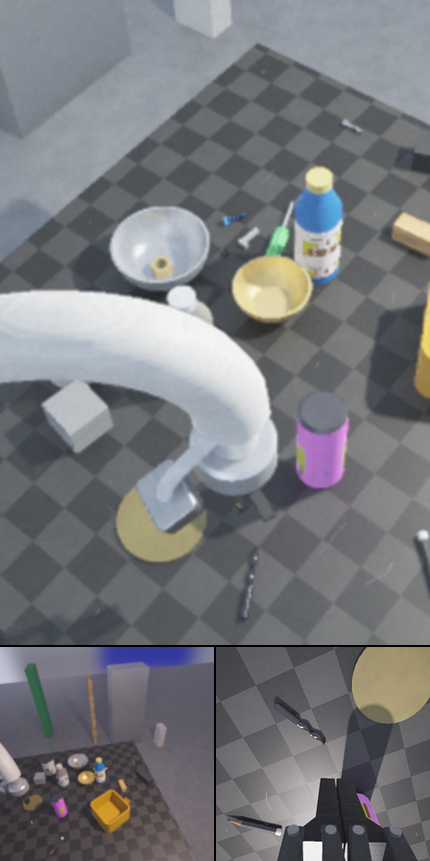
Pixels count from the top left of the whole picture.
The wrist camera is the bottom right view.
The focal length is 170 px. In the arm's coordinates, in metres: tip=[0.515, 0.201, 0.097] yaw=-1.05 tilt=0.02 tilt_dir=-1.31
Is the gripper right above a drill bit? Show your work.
Drill bit: at (297, 721)
Where the gripper would land: (326, 731)
Gap right in the image ~ -0.039 m
Gap up in the image ~ 0.015 m
Image right, in the arm's axes = (cos(yaw), sin(yaw)) = (cos(-1.05), sin(-1.05)) = (0.498, -0.867)
Image up, in the arm's axes = (-sin(yaw), cos(yaw)) = (0.867, 0.498)
Move = gap right * image right + gap up * image up = -0.039 * (0.498, -0.867) + 0.015 * (0.867, 0.498) = (-0.006, 0.041) m
Goal = tip + move = (0.515, 0.201) + (-0.006, 0.041) = (0.509, 0.242) m
Length of the move = sqrt((-0.006)**2 + 0.041**2) = 0.041 m
Lined up (within 0.02 m)? 0.041 >= 0.02, so no
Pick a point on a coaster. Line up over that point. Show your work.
Coaster: at (393, 681)
Where the gripper would land: (326, 731)
Gap right in the image ~ 0.078 m
Gap up in the image ~ 0.064 m
Image right, in the arm's axes = (cos(yaw), sin(yaw)) = (cos(-1.05), sin(-1.05)) = (0.498, -0.867)
Image up, in the arm's axes = (-sin(yaw), cos(yaw)) = (0.867, 0.498)
Move = gap right * image right + gap up * image up = 0.078 * (0.498, -0.867) + 0.064 * (0.867, 0.498) = (0.094, -0.036) m
Goal = tip + move = (0.515, 0.201) + (0.094, -0.036) = (0.609, 0.165) m
Length of the move = sqrt(0.094**2 + (-0.036)**2) = 0.101 m
Lined up before moving (within 0.02 m)? 0.101 >= 0.02, so no
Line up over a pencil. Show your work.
Pencil: at (257, 826)
Where the gripper would land: (326, 731)
Gap right in the image ~ -0.112 m
Gap up in the image ~ -0.164 m
Image right, in the arm's axes = (cos(yaw), sin(yaw)) = (cos(-1.05), sin(-1.05)) = (0.498, -0.867)
Image up, in the arm's axes = (-sin(yaw), cos(yaw)) = (0.867, 0.498)
Move = gap right * image right + gap up * image up = -0.112 * (0.498, -0.867) + (-0.164) * (0.867, 0.498) = (-0.198, 0.015) m
Goal = tip + move = (0.515, 0.201) + (-0.198, 0.015) = (0.317, 0.216) m
Length of the move = sqrt((-0.198)**2 + 0.015**2) = 0.199 m
Lined up before moving (within 0.02 m)? 0.199 >= 0.02, so no
